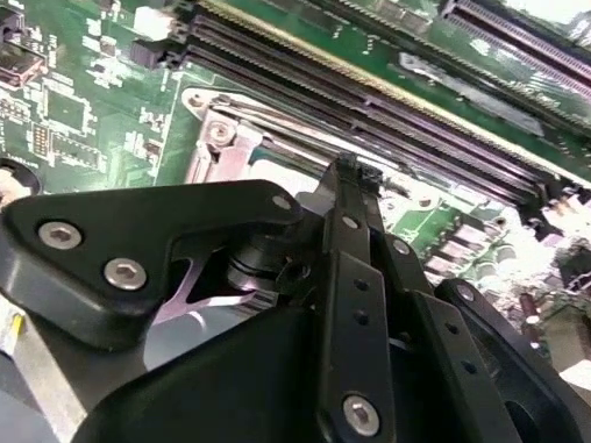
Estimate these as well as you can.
[request] How far off is pixel (93, 98) from whoever took this picture (centimetres)? Digits only.
[reply] 17.2
[request] Identify whichever of pixel (239, 169) and pixel (479, 322) lies farther from the camera.
[reply] pixel (239, 169)
[request] Between pixel (464, 298) and pixel (415, 126), how far is it (centimetres)? Digits only.
[reply] 6.4
[request] Camera-to-pixel (464, 298) range (centimetres)? Digits only.
[reply] 11.5
